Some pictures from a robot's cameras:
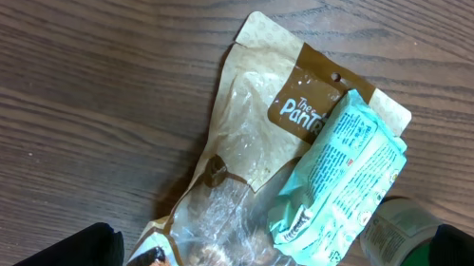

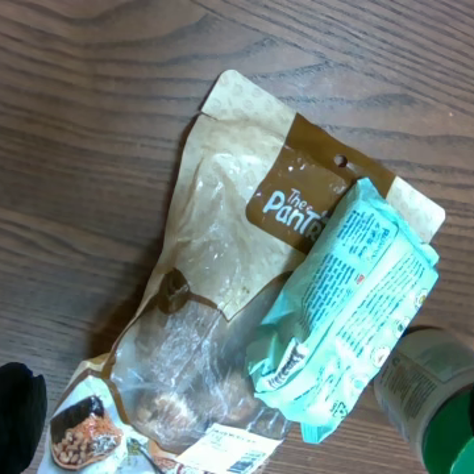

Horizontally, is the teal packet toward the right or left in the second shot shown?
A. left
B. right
B.
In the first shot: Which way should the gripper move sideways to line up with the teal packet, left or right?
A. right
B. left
A.
